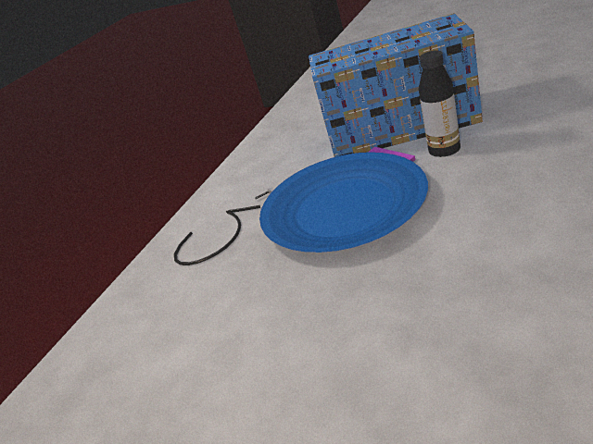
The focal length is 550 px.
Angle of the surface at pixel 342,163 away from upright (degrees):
71
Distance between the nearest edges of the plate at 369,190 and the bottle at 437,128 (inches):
1.8
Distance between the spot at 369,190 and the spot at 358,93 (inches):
6.0
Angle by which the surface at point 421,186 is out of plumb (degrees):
72
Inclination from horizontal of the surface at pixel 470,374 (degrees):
0
